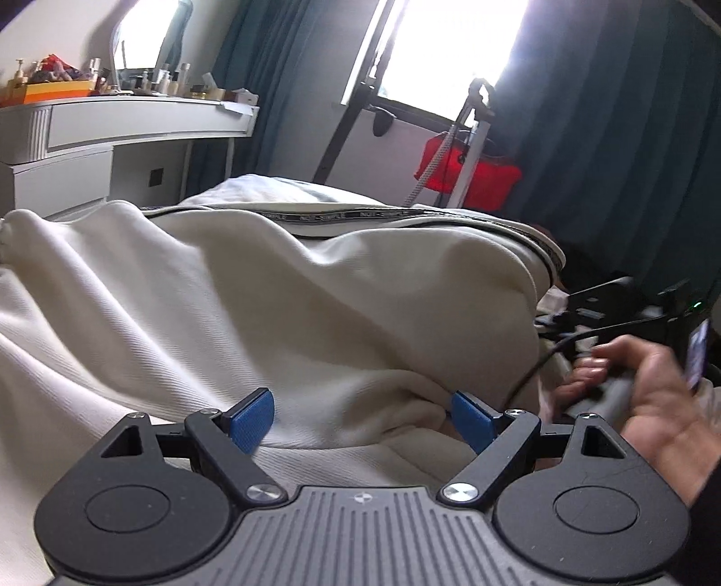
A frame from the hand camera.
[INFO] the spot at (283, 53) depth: 1223 millimeters
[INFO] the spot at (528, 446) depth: 81 millimeters
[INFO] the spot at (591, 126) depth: 1077 millimeters
